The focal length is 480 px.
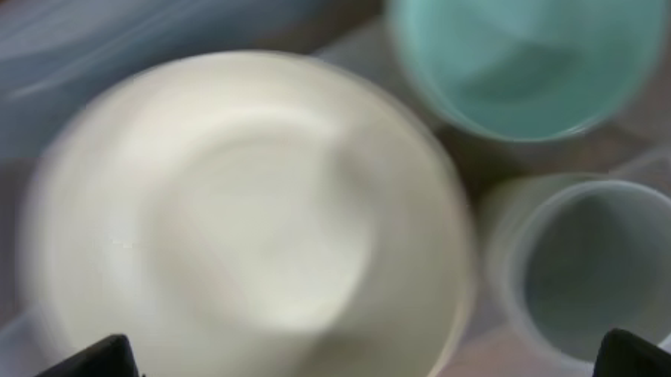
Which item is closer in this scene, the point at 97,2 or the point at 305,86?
the point at 305,86

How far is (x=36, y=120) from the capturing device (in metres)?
0.296

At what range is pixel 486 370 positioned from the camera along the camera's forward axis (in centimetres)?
31.3

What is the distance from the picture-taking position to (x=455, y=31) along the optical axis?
0.841 feet

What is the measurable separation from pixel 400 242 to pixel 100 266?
157 mm

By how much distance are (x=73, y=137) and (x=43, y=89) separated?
0.334 ft

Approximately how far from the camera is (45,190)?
22.5cm

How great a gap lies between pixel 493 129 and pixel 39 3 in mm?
262

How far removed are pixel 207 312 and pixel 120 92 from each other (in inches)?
5.40

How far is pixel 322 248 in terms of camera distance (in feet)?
0.904

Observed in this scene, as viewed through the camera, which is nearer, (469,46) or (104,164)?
(104,164)

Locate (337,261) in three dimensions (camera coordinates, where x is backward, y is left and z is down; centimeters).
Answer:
(-27.6, -0.2, 4.2)

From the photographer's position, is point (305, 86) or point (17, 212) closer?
point (305, 86)

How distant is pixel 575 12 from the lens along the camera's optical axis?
242mm

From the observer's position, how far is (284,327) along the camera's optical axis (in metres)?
0.287

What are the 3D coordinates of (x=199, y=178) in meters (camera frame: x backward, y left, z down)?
(-0.267, 0.073, -0.005)

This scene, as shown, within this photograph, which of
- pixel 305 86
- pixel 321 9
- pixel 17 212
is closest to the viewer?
pixel 305 86

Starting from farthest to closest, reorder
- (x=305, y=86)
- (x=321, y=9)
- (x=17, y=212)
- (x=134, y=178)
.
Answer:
(x=17, y=212) → (x=321, y=9) → (x=134, y=178) → (x=305, y=86)

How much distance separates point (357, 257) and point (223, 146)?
95mm

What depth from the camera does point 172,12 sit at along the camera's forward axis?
0.281 metres

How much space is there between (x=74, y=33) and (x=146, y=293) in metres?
0.154

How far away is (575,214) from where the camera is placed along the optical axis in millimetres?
273

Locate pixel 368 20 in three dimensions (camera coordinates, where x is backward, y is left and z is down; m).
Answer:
(-0.276, -0.020, -0.097)
